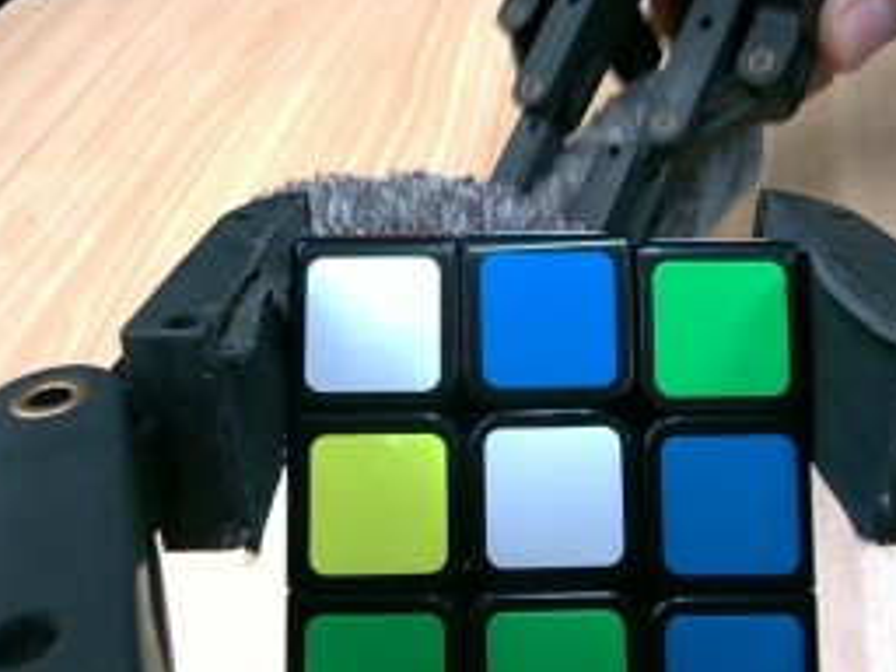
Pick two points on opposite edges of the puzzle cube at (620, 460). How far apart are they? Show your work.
Actual size ≈ 5.8 cm
Edge pixels: (288, 460), (806, 460)
Size in pixels = 806 − 288 = 518 px
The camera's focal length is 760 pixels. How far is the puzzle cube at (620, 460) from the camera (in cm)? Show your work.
Distance from the camera = focal length × actual size ÷ size in pixels = 760 × 5.8 ÷ 518 = 8.5 cm
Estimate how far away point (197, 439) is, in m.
0.073
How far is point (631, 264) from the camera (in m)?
0.087
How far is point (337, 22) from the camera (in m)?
0.440
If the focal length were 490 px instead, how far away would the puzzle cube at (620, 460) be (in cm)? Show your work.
Distance from the camera = focal length × actual size ÷ size in pixels = 490 × 5.8 ÷ 518 = 5.5 cm
